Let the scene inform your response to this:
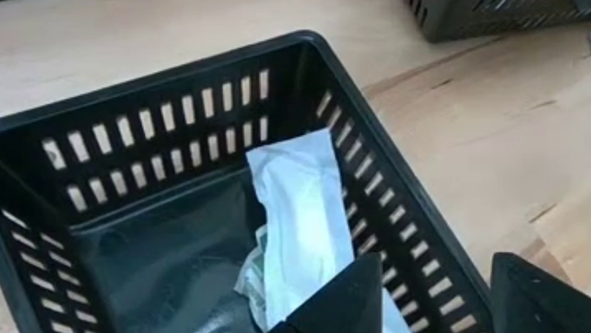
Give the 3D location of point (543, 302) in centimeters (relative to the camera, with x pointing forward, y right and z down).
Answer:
(7.5, 3.7, 2.1)

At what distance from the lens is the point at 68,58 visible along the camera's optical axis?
0.779ft

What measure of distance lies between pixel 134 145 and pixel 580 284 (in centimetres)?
19.0

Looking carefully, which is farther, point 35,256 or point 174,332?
point 174,332

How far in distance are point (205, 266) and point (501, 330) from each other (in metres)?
0.130

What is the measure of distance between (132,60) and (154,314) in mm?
109

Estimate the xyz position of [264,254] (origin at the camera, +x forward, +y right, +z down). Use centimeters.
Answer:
(19.1, -1.0, 3.1)

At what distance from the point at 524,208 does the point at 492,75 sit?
0.076m

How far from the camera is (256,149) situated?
223 millimetres

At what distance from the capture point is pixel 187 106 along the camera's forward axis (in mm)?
188

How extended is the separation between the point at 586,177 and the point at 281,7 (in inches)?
6.78

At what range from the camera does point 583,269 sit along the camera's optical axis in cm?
22.2

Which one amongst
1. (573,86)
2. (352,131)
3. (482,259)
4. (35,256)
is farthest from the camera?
(573,86)

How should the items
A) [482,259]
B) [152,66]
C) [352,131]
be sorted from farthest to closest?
[152,66], [482,259], [352,131]

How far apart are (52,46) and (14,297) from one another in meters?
0.130

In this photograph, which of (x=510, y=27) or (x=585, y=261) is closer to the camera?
(x=585, y=261)

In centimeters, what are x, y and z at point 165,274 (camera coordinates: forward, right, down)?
(19.9, -4.5, 3.9)

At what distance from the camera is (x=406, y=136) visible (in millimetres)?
243

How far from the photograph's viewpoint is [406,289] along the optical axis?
0.185 m

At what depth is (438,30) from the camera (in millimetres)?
255

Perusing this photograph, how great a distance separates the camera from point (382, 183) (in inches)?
7.04

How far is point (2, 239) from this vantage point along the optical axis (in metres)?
0.147

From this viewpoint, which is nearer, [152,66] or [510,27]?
[152,66]
